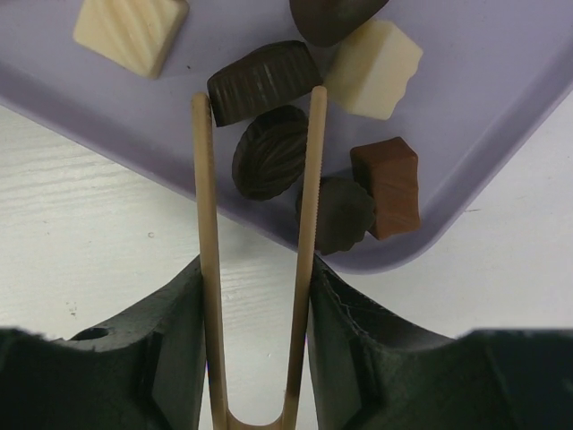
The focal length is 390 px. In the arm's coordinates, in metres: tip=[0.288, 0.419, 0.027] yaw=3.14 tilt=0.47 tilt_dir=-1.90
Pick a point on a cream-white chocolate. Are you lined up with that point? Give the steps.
Cream-white chocolate: at (375, 66)
Spot straight below the gripper: (252, 241)
Gap right in the picture ≈ 0.033 m
Gap up in the picture ≈ 0.071 m
Picture right, in the arm's axes = (cos(yaw), sin(yaw)) = (cos(3.14), sin(3.14)) = (-1.000, 0.002)
Picture up, in the arm's axes = (-sin(yaw), cos(yaw)) = (-0.002, -1.000)
Move = gap right × picture right + gap up × picture up = 0.033 × (-1.000, 0.002) + 0.071 × (-0.002, -1.000) = (-0.033, -0.071) m
Target = tip + move = (0.288, 0.419) + (-0.033, -0.071) = (0.255, 0.348) m
Length of the move = √((-0.033)² + (-0.071)²) = 0.078 m
Lined up (within 0.02 m)? 0.078 ≥ 0.02, so no
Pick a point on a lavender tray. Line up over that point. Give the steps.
Lavender tray: at (512, 51)
Spot straight below the gripper: (252, 241)
Gap right in the picture ≈ 0.094 m
Gap up in the picture ≈ 0.074 m
Picture right, in the arm's axes = (cos(yaw), sin(yaw)) = (cos(3.14), sin(3.14)) = (-1.000, 0.002)
Picture up, in the arm's axes = (-sin(yaw), cos(yaw)) = (-0.002, -1.000)
Move = gap right × picture right + gap up × picture up = 0.094 × (-1.000, 0.002) + 0.074 × (-0.002, -1.000) = (-0.094, -0.074) m
Target = tip + move = (0.288, 0.419) + (-0.094, -0.074) = (0.194, 0.345) m
Length of the move = √((-0.094)² + (-0.074)²) = 0.120 m
Already lined up (within 0.02 m)? 0.120 ≥ 0.02, so no
